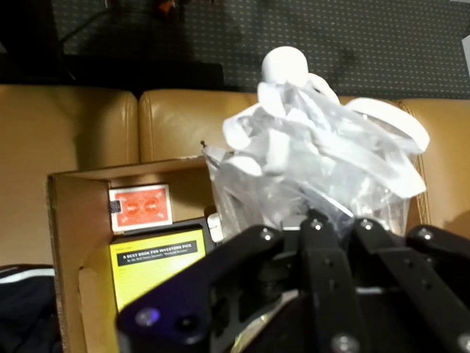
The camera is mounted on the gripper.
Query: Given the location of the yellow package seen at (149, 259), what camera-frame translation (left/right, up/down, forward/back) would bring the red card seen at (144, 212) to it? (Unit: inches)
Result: right: 0.6, down: 2.8, back: 1.0
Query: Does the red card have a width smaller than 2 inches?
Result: Nope.
